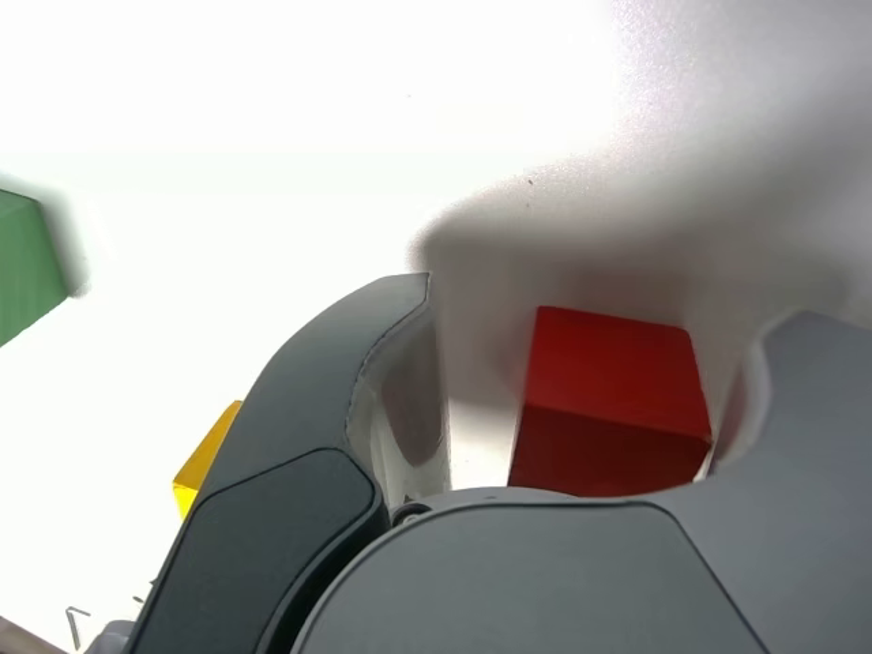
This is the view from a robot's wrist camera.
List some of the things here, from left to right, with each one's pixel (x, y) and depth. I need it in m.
green cube: [32, 281], 0.177 m
yellow block: [188, 481], 0.177 m
red cube: [613, 406], 0.115 m

